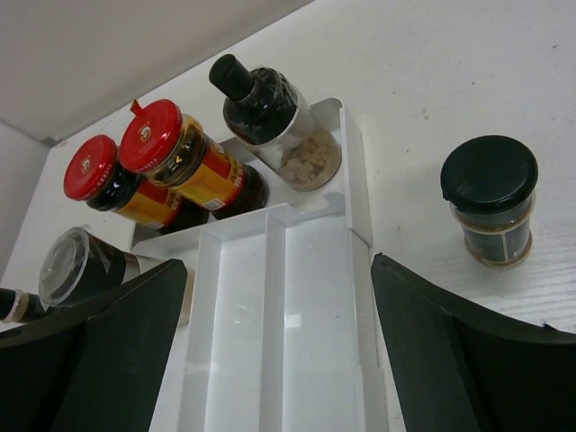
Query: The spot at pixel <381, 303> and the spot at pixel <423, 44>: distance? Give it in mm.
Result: 310 mm
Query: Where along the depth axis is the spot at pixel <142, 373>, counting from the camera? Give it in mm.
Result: 106 mm
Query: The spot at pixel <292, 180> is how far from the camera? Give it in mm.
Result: 332 mm
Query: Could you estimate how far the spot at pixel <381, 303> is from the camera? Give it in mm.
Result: 135 mm
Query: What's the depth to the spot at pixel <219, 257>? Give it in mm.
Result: 367 mm
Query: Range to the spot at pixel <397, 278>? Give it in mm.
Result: 114 mm
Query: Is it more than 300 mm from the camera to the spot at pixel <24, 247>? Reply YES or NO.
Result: YES
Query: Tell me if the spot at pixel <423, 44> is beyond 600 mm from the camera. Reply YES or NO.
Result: NO
